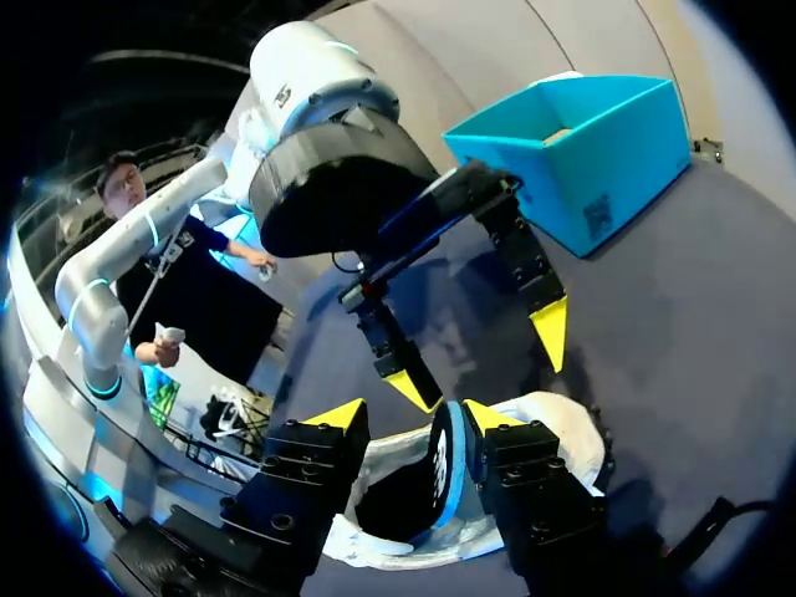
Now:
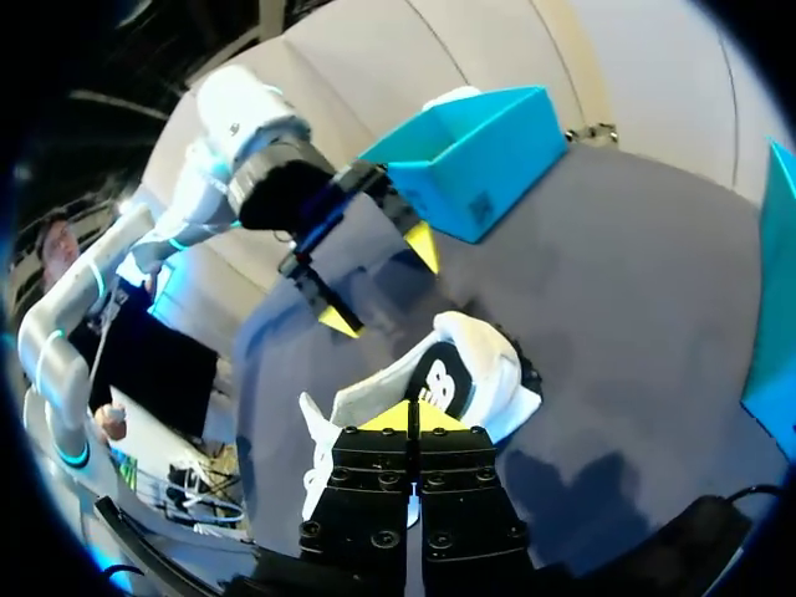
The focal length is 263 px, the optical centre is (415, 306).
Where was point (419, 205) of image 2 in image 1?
[524, 197]
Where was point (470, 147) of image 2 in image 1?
[595, 135]
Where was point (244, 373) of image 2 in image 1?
[300, 338]
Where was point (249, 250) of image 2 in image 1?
hidden
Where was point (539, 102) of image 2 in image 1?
[667, 97]
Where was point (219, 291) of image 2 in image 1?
hidden
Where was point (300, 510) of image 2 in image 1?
hidden
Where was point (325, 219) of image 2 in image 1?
moved
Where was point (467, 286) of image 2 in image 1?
hidden
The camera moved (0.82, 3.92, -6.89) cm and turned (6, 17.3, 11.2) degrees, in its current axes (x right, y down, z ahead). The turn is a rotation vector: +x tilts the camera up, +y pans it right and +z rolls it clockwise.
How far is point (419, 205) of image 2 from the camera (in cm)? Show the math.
Match in image 1: (524, 197)
Lens distortion: too large to triangulate
Depth ≈ 41.1 cm
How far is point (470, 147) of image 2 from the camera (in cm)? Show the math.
Match in image 1: (595, 135)
Lens distortion: too large to triangulate
Depth ≈ 29.0 cm
